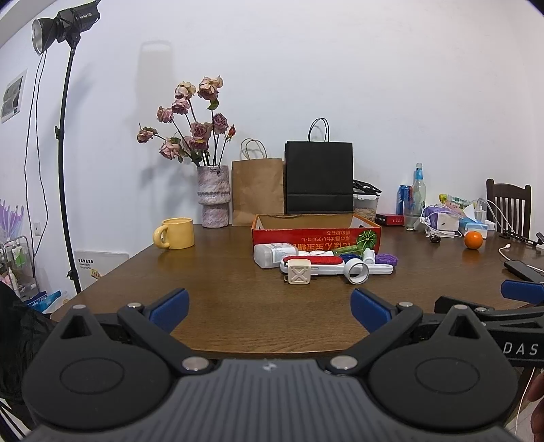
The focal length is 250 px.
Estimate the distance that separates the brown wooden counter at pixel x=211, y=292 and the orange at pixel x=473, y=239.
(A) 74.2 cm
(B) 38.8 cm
A
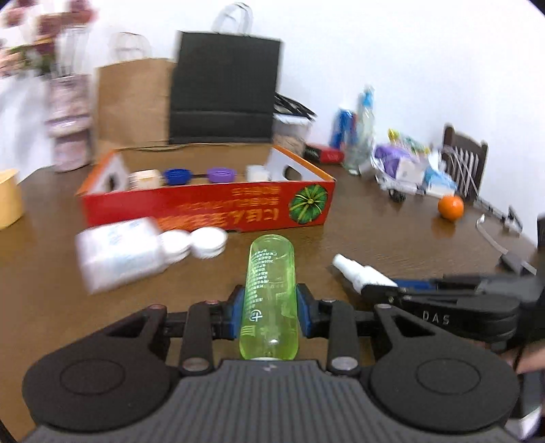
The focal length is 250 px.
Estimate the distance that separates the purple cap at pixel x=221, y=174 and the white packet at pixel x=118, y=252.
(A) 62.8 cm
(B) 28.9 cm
B
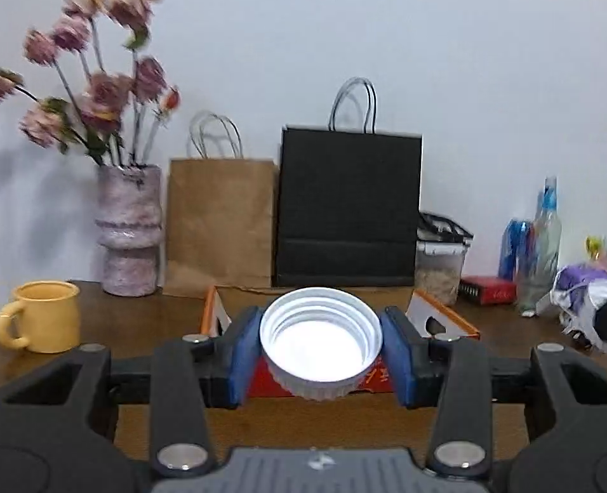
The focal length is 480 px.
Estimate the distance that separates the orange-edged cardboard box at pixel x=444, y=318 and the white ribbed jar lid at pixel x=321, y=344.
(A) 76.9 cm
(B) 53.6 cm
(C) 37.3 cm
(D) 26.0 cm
B
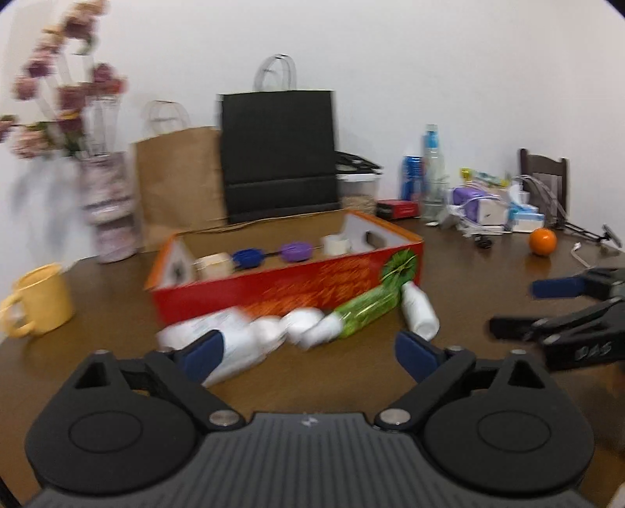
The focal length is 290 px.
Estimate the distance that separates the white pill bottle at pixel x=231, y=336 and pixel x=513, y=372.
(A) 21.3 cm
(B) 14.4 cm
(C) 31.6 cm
A
